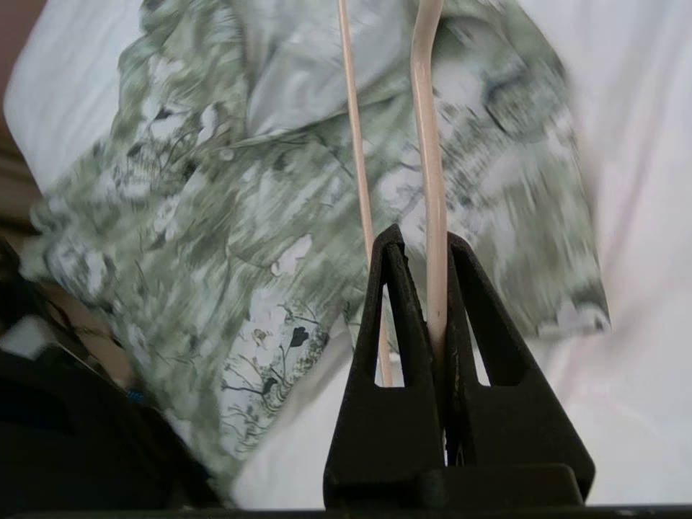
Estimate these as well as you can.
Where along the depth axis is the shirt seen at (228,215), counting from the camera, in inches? 16.6 inches.
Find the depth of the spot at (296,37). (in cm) 39.9 centimeters.
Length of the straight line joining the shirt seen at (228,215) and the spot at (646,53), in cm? 33.1 centimeters.
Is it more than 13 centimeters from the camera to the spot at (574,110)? Yes.
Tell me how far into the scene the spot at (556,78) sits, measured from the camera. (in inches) 10.4 inches.
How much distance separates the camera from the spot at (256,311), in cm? 36.3 centimeters.
